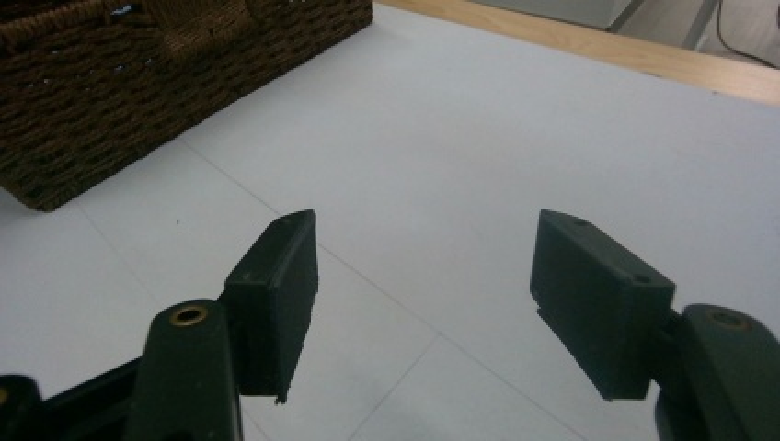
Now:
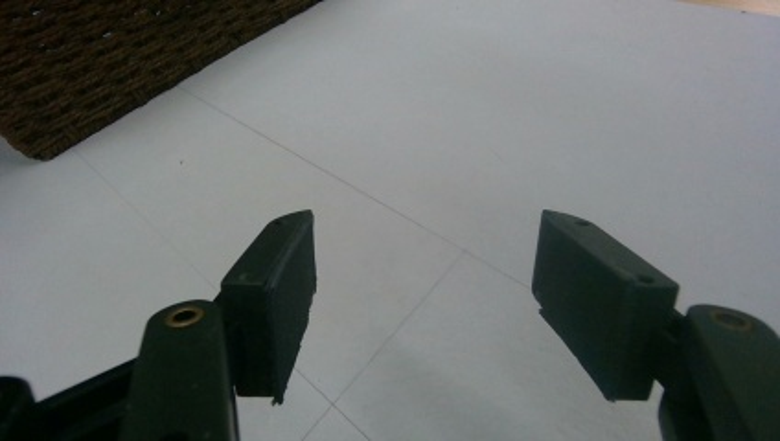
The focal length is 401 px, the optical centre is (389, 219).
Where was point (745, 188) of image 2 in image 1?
[706, 279]
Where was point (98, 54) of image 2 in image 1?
[103, 112]
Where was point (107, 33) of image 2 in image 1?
[113, 94]
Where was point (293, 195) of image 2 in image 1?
hidden
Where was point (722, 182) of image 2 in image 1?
[684, 272]
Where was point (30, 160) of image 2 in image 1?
[32, 211]
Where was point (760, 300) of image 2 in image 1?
hidden
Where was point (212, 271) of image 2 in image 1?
hidden
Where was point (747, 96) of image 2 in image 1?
[714, 182]
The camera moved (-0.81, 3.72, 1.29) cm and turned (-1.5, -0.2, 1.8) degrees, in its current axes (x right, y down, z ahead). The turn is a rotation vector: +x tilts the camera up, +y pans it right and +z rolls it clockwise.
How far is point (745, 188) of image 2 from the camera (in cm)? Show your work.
Match in image 1: (706, 279)
Lens distortion: small
Without the rotation = (706, 279) rotated by (1.5, 0.2, -1.8) degrees = (709, 258)
Disparity in y = 258 − 188 = 70 px
Pixels from centre = 258 − 219 = 39 px
Depth = (focal length × move down − pixels from centre × move ahead) / disparity = (401 × 3.72 − 39 × 1.29) / 70 = (1491.72 − 50.31) / 70 = 1441.41 / 70 = 20.6 cm
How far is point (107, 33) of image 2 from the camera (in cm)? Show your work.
Match in image 1: (113, 94)
Lens distortion: small
Without the rotation = (113, 94) rotated by (1.5, 0.2, -1.8) degrees = (109, 92)
Disparity in y = 92 − 33 = 59 px
Pixels from centre = 92 − 219 = -127 px
Depth = (focal length × move down − pixels from centre × move ahead) / disparity = (401 × 3.72 − (-127) × 1.29) / 59 = (1491.72 − (-163.83)) / 59 = 1655.55 / 59 = 28.1 cm
